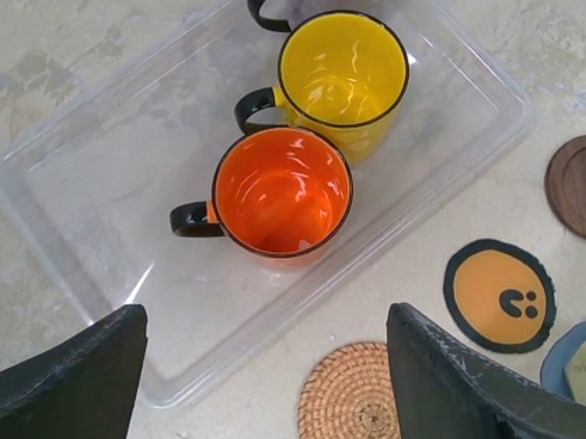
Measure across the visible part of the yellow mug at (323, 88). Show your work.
True size ≈ 8.8 cm
Edges: (312, 130), (345, 11)
Size in the image = √((345 − 312)² + (130 − 11)²) = 123 px
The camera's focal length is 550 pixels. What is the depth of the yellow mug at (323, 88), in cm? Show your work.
Distance from the camera = focal length × true size ÷ size in the image = 550 × 8.8 ÷ 123 = 39.3 cm
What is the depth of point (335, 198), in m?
0.376
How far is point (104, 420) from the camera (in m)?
0.113
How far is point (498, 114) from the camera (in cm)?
45.0
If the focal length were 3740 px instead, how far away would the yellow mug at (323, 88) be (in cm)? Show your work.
Distance from the camera = focal length × true size ÷ size in the image = 3740 × 8.8 ÷ 123 = 267.6 cm
